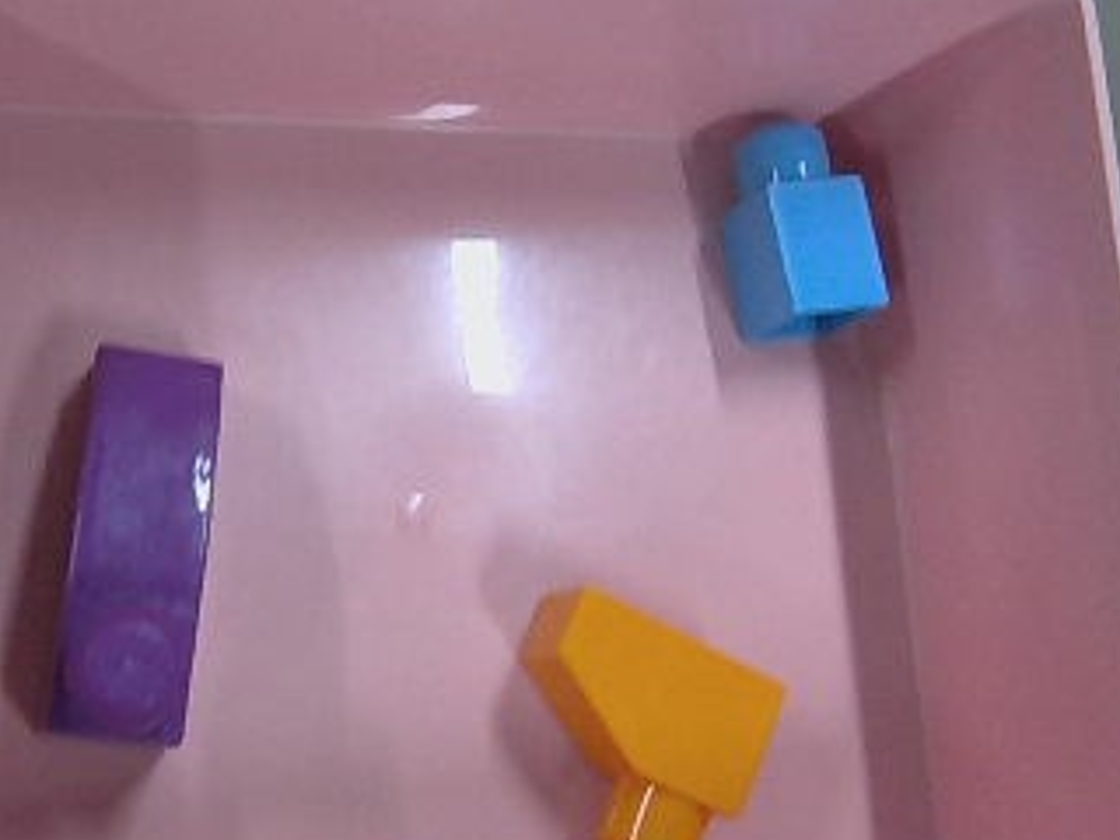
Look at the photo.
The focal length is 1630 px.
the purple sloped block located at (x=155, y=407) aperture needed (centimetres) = 2.9
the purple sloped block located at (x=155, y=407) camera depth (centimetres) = 39.3
